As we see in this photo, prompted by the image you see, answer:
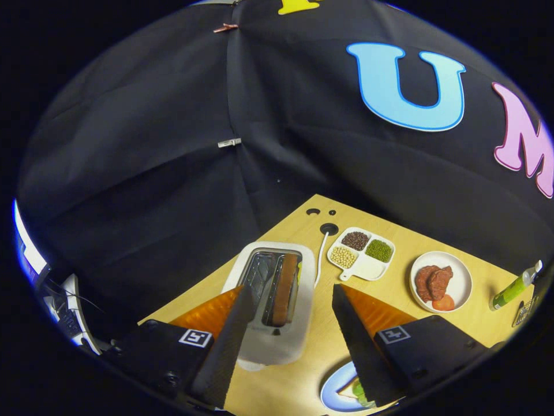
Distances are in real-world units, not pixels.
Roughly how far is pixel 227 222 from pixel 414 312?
856 millimetres

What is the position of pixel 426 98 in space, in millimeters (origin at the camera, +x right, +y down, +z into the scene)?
(360, -325, 275)

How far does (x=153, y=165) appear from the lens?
56.1 cm

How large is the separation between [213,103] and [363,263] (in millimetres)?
844

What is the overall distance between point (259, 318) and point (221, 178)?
0.733 meters

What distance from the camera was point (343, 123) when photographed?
0.509 meters

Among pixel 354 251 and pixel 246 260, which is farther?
pixel 354 251

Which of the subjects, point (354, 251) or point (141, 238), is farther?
point (141, 238)

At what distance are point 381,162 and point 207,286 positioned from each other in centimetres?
62.6

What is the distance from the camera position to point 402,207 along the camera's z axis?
0.518m

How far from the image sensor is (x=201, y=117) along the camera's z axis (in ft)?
2.073

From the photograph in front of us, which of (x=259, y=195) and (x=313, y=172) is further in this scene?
(x=259, y=195)

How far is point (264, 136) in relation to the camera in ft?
2.489

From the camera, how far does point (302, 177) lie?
77.9 cm

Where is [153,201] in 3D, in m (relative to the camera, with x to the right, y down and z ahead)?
(-0.470, -0.034, 0.607)

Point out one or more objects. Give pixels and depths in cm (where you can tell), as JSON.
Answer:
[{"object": "white divided tray", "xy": [366, 270], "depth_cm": 38.2}, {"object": "white toaster", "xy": [277, 342], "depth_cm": 16.3}, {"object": "white plate", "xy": [461, 284]}, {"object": "green bottle", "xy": [514, 288]}, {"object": "blue plate", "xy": [334, 386]}, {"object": "white cord", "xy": [319, 260]}]

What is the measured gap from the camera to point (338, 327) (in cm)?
28.6

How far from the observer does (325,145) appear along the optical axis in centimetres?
60.6
